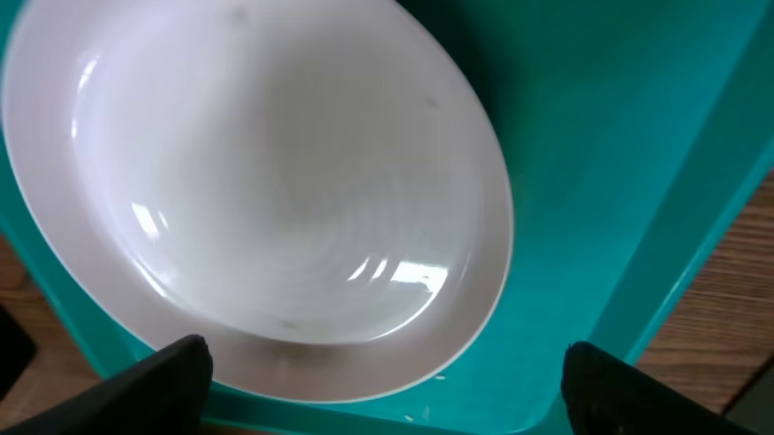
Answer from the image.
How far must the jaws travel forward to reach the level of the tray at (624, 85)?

Roughly 5.9 cm.

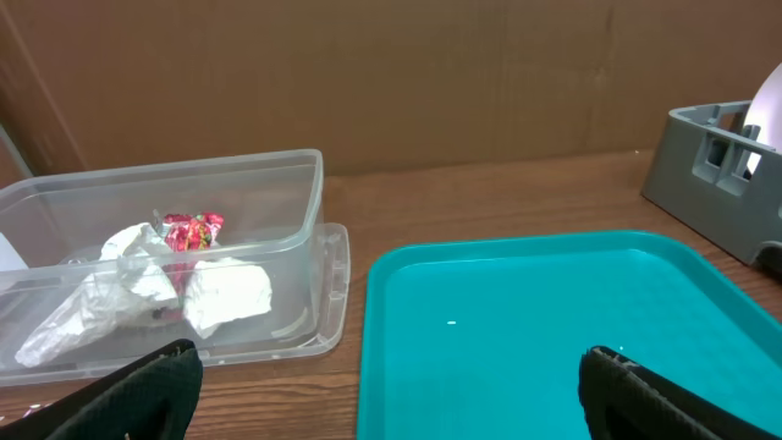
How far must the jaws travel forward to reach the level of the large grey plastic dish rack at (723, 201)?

Roughly 28.2 cm.

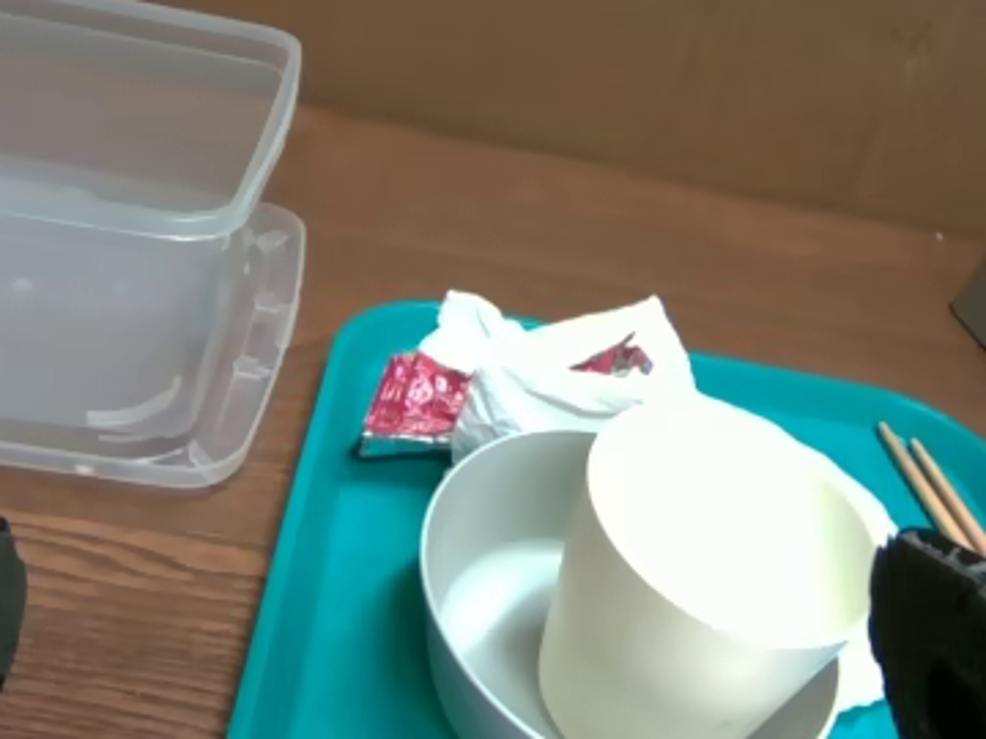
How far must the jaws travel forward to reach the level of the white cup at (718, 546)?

Roughly 8.7 cm.

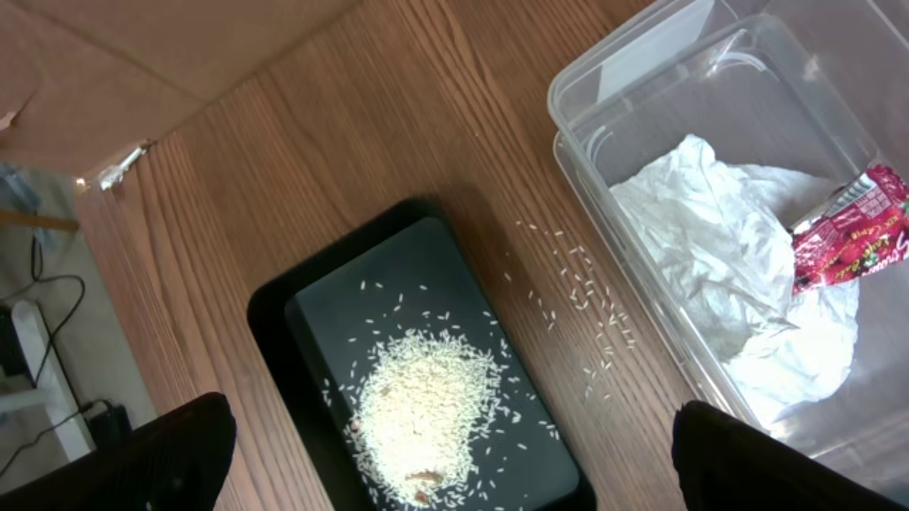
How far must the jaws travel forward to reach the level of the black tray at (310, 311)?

Roughly 27.5 cm.

